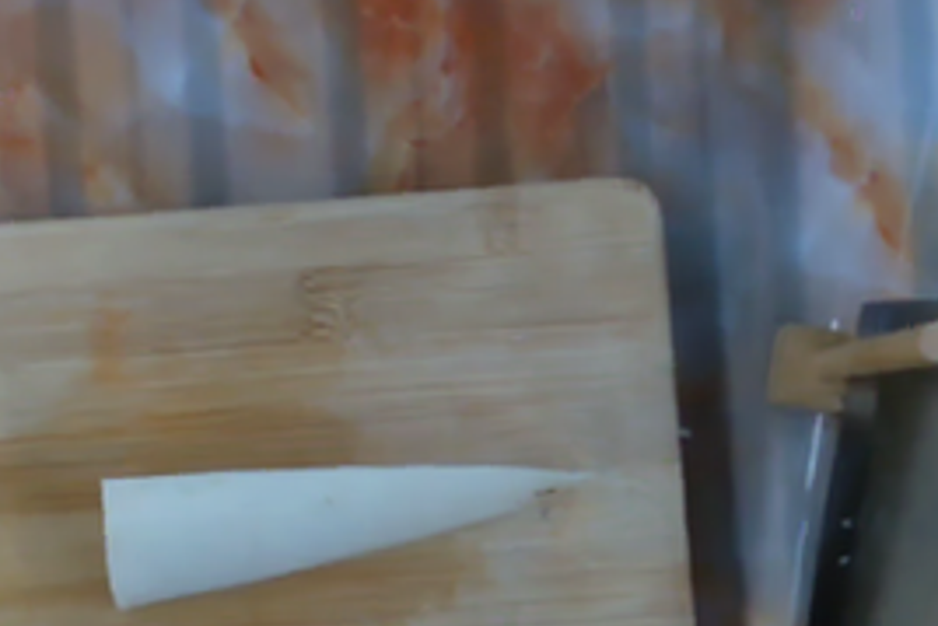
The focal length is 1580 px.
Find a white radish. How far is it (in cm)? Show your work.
Location: (218, 529)
Edge pixels: (105, 545), (503, 516)
Apparent size = sqrt((503 - 105)^2 + (545 - 516)^2) = 399 px
Actual size ≈ 10.7 cm
Distance from the camera = focal length * actual size / apparent size = 1580 * 10.7 / 399 = 42.4 cm
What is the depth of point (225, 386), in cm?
42.8
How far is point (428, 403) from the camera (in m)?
0.428
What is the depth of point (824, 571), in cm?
44.0
